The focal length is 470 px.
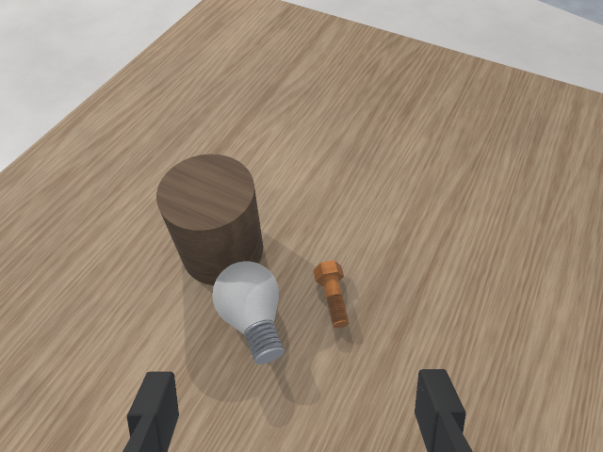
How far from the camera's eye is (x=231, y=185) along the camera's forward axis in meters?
0.208

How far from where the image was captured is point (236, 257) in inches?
8.64

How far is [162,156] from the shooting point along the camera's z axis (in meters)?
0.286

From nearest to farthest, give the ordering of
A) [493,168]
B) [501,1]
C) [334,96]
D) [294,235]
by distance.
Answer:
[294,235], [493,168], [334,96], [501,1]

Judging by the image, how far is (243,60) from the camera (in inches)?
13.31

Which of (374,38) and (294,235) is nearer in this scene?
(294,235)

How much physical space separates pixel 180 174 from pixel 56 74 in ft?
0.619

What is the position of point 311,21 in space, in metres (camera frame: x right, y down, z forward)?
(0.008, -0.160, 0.365)

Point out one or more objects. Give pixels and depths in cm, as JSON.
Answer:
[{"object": "bulb", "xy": [251, 307], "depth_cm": 20.1}, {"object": "bolt", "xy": [333, 291], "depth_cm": 22.2}, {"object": "cylinder", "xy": [211, 214], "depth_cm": 19.9}]

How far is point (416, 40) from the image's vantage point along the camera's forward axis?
1.148 ft

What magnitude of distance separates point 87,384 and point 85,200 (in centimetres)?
10.7

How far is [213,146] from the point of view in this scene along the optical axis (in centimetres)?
29.0

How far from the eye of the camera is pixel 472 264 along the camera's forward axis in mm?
241

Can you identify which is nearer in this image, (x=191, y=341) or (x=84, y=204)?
(x=191, y=341)

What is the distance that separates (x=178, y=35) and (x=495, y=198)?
0.844 ft

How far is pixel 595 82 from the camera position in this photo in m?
0.321

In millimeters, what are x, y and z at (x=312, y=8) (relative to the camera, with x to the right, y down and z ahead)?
(9, -175, 376)

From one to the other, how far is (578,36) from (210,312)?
1.097 feet
